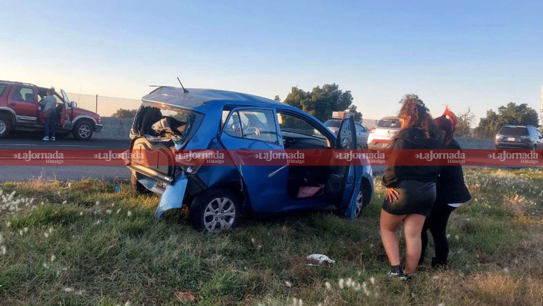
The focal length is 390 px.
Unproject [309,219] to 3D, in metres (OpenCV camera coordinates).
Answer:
(0.52, 0.91, 5.39)

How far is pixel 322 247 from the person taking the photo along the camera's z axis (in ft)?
14.3

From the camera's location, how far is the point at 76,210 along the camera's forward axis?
14.2 feet

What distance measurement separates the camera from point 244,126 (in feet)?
15.5

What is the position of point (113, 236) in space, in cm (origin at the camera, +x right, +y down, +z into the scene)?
(-152, 80, 378)

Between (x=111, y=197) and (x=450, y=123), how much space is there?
4186 millimetres

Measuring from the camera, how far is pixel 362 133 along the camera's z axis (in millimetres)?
19781

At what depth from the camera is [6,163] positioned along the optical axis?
7.48 m

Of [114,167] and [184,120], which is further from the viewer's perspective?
[114,167]

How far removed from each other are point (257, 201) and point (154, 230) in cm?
123

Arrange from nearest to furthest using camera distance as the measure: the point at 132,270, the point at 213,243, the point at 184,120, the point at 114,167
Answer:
the point at 132,270, the point at 213,243, the point at 184,120, the point at 114,167

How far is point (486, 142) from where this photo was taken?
28.6 m

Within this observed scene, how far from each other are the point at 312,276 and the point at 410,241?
0.96m

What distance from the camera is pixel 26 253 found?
3.29 m

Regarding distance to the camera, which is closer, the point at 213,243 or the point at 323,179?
the point at 213,243

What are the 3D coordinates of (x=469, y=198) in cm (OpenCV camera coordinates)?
(194, 44, 384)

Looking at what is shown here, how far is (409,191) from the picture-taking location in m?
3.42

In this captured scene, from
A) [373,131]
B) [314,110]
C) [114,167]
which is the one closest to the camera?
[114,167]

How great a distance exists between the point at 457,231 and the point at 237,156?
315cm

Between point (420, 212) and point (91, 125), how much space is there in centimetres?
1340

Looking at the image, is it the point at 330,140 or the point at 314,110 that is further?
the point at 314,110

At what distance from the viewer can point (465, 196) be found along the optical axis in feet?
12.4

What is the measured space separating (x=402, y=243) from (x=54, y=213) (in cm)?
390
